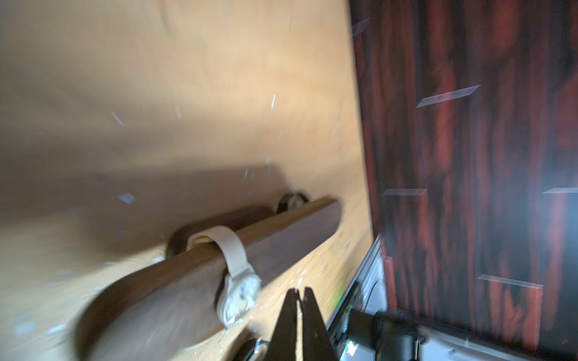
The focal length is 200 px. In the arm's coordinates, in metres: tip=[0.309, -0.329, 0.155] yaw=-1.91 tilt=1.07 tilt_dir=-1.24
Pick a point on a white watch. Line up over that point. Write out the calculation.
White watch: pixel (237, 296)
Spot straight below the gripper: (228, 276)
Offset right in the image ≈ 0.009 m
Offset up in the image ≈ -0.014 m
Image right, in the arm's axes = (cos(yaw), sin(yaw)) = (cos(-1.91), sin(-1.91)) = (-0.333, -0.943)
Image up, in the arm's axes = (-sin(yaw), cos(yaw)) = (0.943, -0.333)
Move = offset right · image right + offset up · image up = 0.009 · (-0.333, -0.943) + (-0.014) · (0.943, -0.333) = (-0.016, -0.004) m
Goal = tip + move = (0.309, -0.329) + (-0.016, -0.004) = (0.293, -0.333) m
Length of the move = √((-0.016)² + (-0.004)²) = 0.016 m
Lined up before moving (within 0.02 m)? 0.016 < 0.02, so yes
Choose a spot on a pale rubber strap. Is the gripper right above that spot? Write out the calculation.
Pale rubber strap: pixel (219, 235)
Spot straight below the gripper: (228, 276)
Offset right in the image ≈ 0.001 m
Offset up in the image ≈ 0.023 m
Image right, in the arm's axes = (cos(yaw), sin(yaw)) = (cos(-1.91), sin(-1.91)) = (-0.333, -0.943)
Image up, in the arm's axes = (-sin(yaw), cos(yaw)) = (0.943, -0.333)
Move = offset right · image right + offset up · image up = 0.001 · (-0.333, -0.943) + 0.023 · (0.943, -0.333) = (0.021, -0.009) m
Goal = tip + move = (0.309, -0.329) + (0.021, -0.009) = (0.330, -0.338) m
Length of the move = √(0.021² + (-0.009)²) = 0.023 m
Lined up (within 0.02 m)? 0.023 ≥ 0.02, so no
